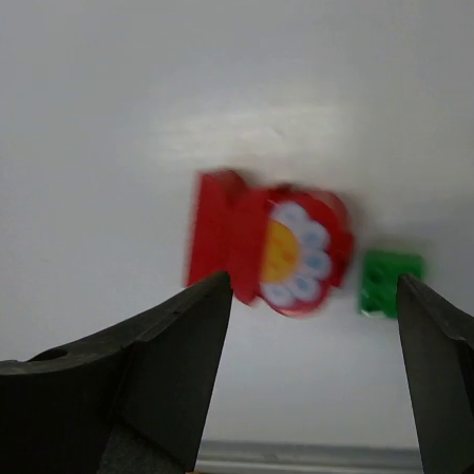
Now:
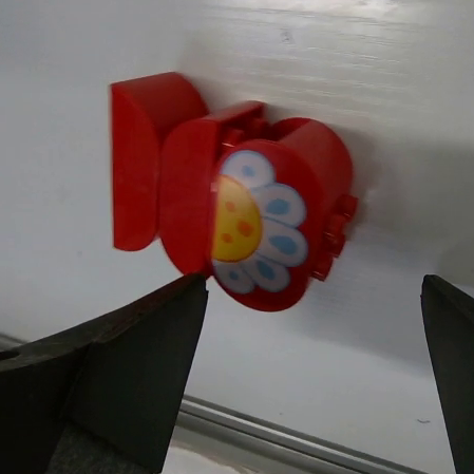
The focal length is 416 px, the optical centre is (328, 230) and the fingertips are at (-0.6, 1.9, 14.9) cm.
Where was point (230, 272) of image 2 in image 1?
[276, 291]
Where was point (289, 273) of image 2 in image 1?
[318, 284]
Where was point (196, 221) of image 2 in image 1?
[251, 258]
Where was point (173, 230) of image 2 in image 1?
[235, 268]
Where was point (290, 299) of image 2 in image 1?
[318, 304]
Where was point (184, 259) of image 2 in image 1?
[241, 288]
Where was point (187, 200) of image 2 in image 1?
[245, 243]
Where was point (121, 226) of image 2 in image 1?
[196, 271]
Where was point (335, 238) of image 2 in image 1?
[345, 257]
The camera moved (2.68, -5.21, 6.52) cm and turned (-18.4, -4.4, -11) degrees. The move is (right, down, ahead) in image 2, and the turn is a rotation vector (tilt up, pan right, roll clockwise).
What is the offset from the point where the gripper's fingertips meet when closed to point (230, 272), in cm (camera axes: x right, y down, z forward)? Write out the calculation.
Match in image 1: (276, 291)
Lens distortion: small
Corrected for the turn = (276, 291) rotated by (18.4, 4.4, 11) degrees = (310, 149)
Shift in y = 149 - 272 = -123 px
Pixels from centre = 149 - 230 = -81 px
Depth = (focal length * move down - pixels from centre * move ahead) / shift = (416 * (-5.21) - (-81) * 6.52) / (-123) = (-2167.36 - (-528.12)) / (-123) = -1639.24 / (-123) = 13.3 cm
Right of the camera = (x - centre x) * depth / focal length = (230 - 328) * 13.3 / 416 = -3.1 cm
Down from the camera = (y - centre y) * depth / focal length = (272 - 230) * 13.3 / 416 = 1.3 cm
From the fingertips = (right, down, depth) - fingertips = (-3.1, 1.3, 13.3) - (-0.6, 1.9, 14.9) = (-2.5, -0.6, -1.6) cm
Between the fingers? maybe
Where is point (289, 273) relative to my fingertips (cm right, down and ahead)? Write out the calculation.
Match in image 1: (318, 284)
Lens distortion: small
Corrected for the turn = (318, 284) rotated by (18.4, 4.4, 11) degrees = (353, 150)
Shift in y = 150 - 273 = -123 px
Pixels from centre = 150 - 230 = -80 px
Depth = (focal length * move down - pixels from centre * move ahead) / shift = (416 * (-5.21) - (-80) * 6.52) / (-123) = (-2167.36 - (-521.6)) / (-123) = -1645.76 / (-123) = 13.4 cm
Right of the camera = (x - centre x) * depth / focal length = (289 - 328) * 13.4 / 416 = -1.3 cm
Down from the camera = (y - centre y) * depth / focal length = (273 - 230) * 13.4 / 416 = 1.4 cm
From the fingertips = (right, down, depth) - fingertips = (-1.3, 1.4, 13.4) - (-0.6, 1.9, 14.9) = (-0.7, -0.5, -1.5) cm
Between the fingers? maybe
